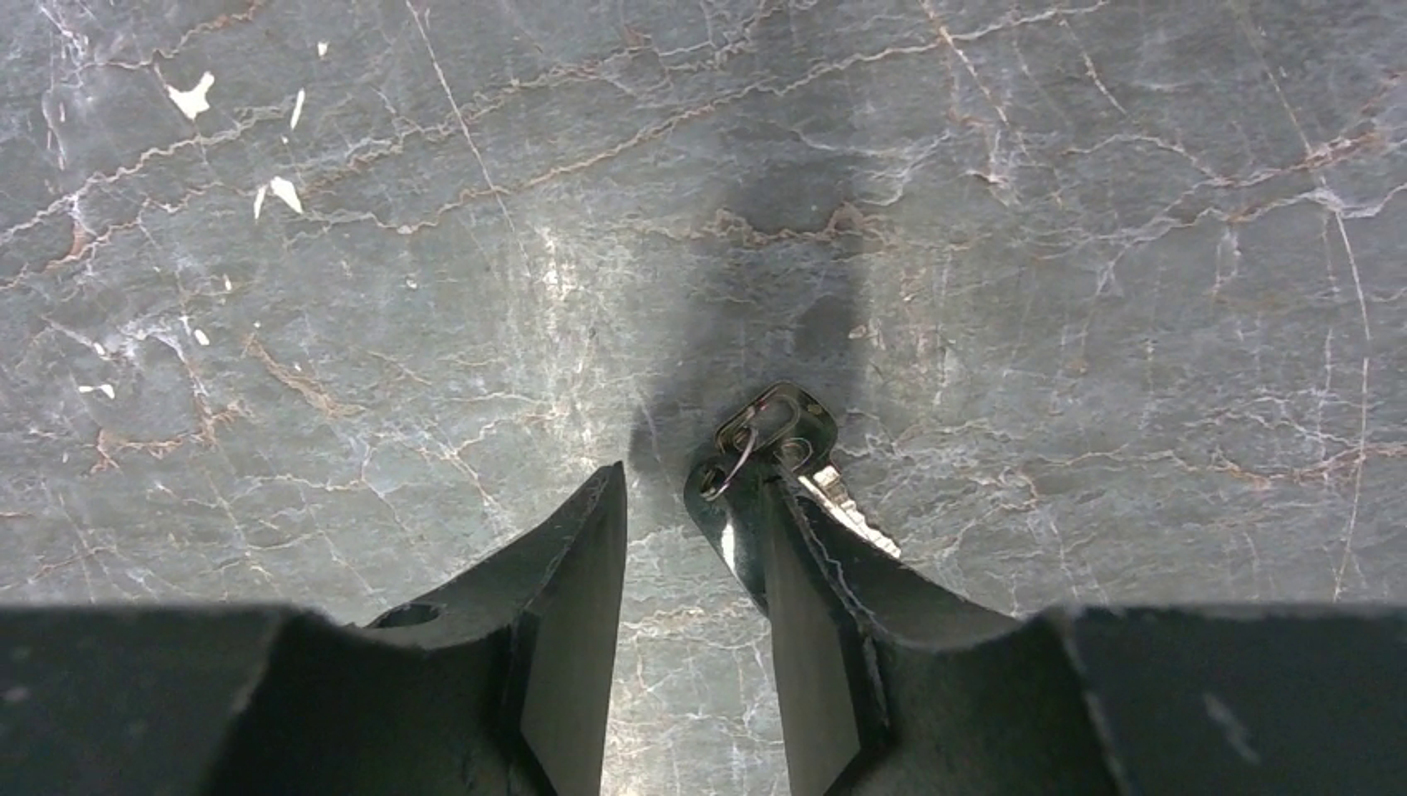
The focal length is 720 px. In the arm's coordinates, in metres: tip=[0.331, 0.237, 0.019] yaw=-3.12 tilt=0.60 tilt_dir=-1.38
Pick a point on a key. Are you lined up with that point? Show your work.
Key: pixel (774, 435)
Where the gripper would land, going straight down: (696, 466)
Gap right in the image: about 0.016 m
Gap up in the image: about 0.008 m
Image right, in the arm's axes = (cos(yaw), sin(yaw)) = (cos(-3.12), sin(-3.12)) = (-1.000, -0.022)
Image up, in the arm's axes = (-sin(yaw), cos(yaw)) = (0.022, -1.000)
Move = gap right * image right + gap up * image up = 0.016 * (-1.000, -0.022) + 0.008 * (0.022, -1.000) = (-0.016, -0.008) m
Goal = tip + move = (0.331, 0.237) + (-0.016, -0.008) = (0.315, 0.229) m
Length of the move = sqrt((-0.016)^2 + (-0.008)^2) = 0.018 m
Lined up (within 0.02 m)? 0.018 < 0.02, so yes
